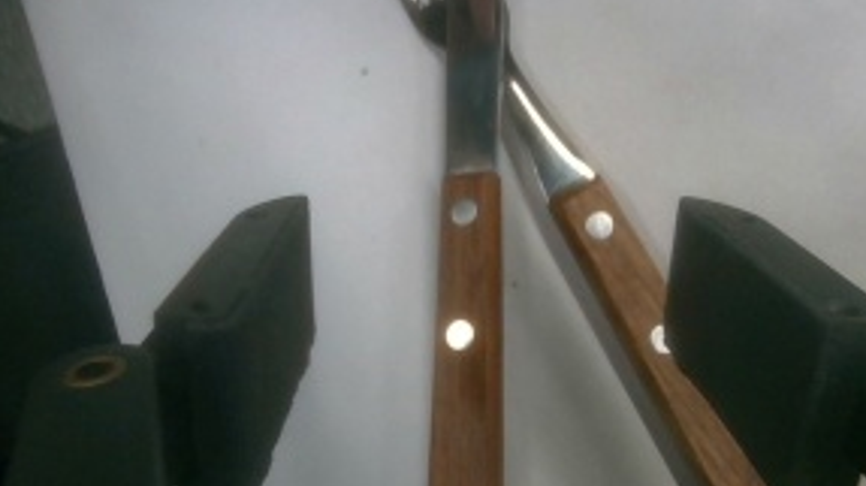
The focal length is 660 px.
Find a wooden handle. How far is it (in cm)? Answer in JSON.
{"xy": [466, 466], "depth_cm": 13.1}
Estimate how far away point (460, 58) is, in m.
0.161
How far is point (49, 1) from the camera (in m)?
0.187
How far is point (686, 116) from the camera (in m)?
0.159
